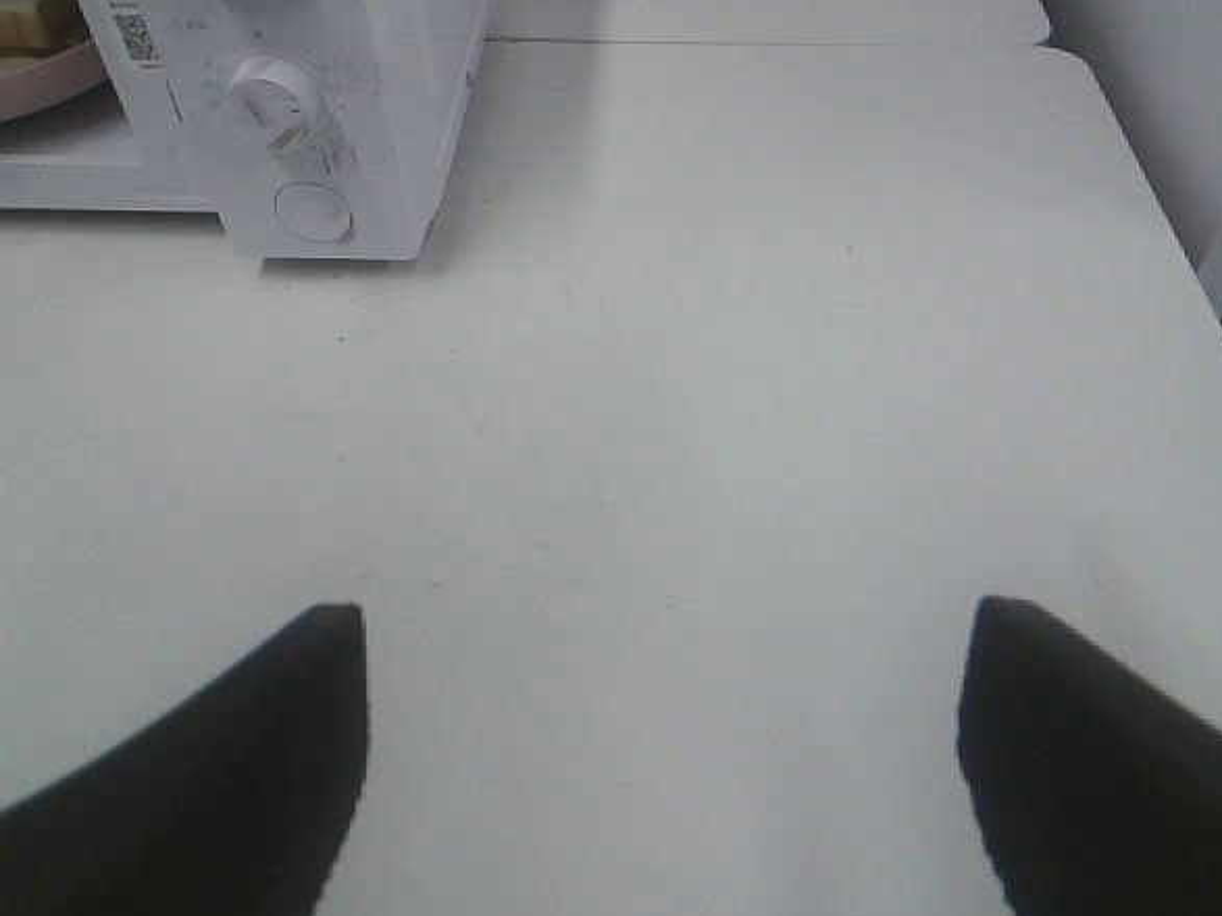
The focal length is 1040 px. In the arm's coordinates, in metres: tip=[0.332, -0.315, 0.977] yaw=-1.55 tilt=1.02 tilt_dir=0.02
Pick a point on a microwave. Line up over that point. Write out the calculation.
Microwave: at (357, 134)
Going straight down, the gripper lands: below the picture
Error right in the picture: about -0.130 m
Error up in the picture: about 0.335 m
Picture right, in the arm's axes = (cos(yaw), sin(yaw)) = (cos(-1.55), sin(-1.55)) = (0.021, -1.000)
Picture up, in the arm's axes = (-sin(yaw), cos(yaw)) = (1.000, 0.021)
Move = error right * picture right + error up * picture up = -0.130 * (0.021, -1.000) + 0.335 * (1.000, 0.021) = (0.332, 0.137) m
Target = tip + move = (0.332, -0.315) + (0.332, 0.137) = (0.664, -0.178) m
Length of the move = sqrt(0.332^2 + 0.137^2) = 0.359 m
Lined up to begin with (within 0.02 m)? 0.359 >= 0.02, so no
